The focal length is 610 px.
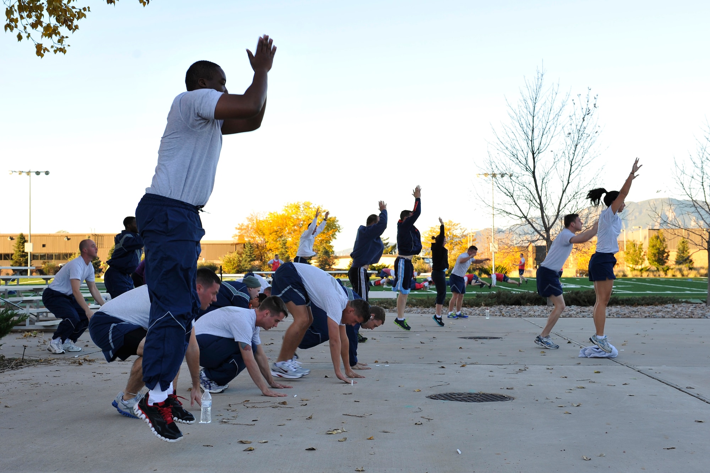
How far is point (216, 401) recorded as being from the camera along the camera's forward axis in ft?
14.9

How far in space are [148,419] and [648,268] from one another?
49133 millimetres

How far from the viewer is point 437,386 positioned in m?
5.08

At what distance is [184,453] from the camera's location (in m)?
3.05

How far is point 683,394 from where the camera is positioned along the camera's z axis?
15.2 feet

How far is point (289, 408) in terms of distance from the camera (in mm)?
4227

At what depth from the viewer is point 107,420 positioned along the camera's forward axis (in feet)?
12.5

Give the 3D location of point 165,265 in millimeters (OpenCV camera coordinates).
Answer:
(-893, 139, 2875)

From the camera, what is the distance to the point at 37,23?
26.4ft

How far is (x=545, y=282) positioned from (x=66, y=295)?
243 inches

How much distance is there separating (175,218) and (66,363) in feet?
15.2

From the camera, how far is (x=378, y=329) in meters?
10.6

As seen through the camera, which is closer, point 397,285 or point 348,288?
point 348,288

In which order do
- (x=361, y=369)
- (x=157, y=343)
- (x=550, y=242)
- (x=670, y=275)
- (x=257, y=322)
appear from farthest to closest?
(x=670, y=275)
(x=550, y=242)
(x=361, y=369)
(x=257, y=322)
(x=157, y=343)

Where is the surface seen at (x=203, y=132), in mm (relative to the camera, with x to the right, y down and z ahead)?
(-747, -514, 3008)

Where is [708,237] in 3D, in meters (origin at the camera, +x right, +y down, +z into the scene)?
(9.66, 0.04, 16.70)

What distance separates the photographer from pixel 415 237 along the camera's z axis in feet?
35.3

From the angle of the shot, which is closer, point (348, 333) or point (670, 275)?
point (348, 333)

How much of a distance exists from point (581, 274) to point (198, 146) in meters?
45.9

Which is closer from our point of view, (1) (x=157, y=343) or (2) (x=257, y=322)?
(1) (x=157, y=343)

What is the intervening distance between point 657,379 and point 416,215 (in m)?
5.46

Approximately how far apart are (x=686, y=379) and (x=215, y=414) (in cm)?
401

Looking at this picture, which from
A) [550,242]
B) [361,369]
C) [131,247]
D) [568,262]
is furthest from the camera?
[568,262]
